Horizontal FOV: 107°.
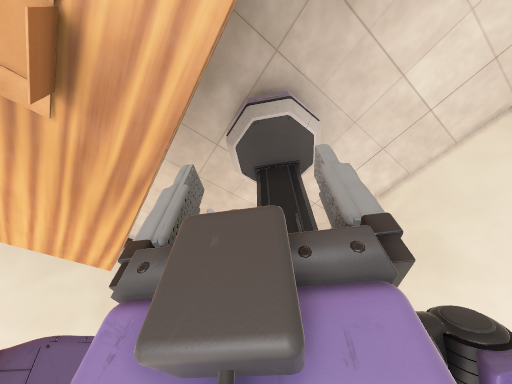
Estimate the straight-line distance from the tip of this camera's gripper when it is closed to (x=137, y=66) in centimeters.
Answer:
33.0

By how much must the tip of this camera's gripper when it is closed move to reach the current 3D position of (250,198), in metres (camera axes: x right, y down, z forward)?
(-0.043, 0.070, 1.373)

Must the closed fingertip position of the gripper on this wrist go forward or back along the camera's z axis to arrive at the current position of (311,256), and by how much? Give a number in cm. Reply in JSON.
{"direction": "back", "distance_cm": 9.2}

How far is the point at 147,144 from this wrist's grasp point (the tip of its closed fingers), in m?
0.36

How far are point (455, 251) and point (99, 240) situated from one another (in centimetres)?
162.5

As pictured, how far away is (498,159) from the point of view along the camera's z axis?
1.03 metres

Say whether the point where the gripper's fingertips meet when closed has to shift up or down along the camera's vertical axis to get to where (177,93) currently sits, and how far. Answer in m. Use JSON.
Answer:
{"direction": "up", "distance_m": 0.164}

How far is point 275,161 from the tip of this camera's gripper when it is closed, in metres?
0.89

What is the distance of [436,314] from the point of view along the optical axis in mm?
321

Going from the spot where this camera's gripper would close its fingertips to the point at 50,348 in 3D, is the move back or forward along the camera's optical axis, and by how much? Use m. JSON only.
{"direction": "forward", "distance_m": 0.065}

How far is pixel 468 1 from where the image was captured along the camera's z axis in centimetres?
81.6

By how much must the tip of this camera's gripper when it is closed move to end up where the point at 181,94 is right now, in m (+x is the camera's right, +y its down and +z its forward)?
(-0.138, -0.163, 0.200)

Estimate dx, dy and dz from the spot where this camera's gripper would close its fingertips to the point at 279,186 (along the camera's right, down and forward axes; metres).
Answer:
(0.111, -0.007, 0.740)

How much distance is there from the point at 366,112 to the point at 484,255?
911mm

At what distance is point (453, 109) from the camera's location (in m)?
1.10

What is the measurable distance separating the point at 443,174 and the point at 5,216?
6.697 feet

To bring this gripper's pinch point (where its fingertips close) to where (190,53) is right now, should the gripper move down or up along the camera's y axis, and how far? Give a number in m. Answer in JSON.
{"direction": "up", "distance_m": 0.211}

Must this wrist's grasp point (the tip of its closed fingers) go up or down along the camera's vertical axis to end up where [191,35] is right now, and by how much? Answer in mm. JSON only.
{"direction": "up", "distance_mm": 229}

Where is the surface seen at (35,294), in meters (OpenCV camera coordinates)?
(-1.505, 0.700, 1.309)

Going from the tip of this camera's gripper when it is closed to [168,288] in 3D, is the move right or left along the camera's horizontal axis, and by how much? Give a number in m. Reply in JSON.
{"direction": "left", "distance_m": 0.018}
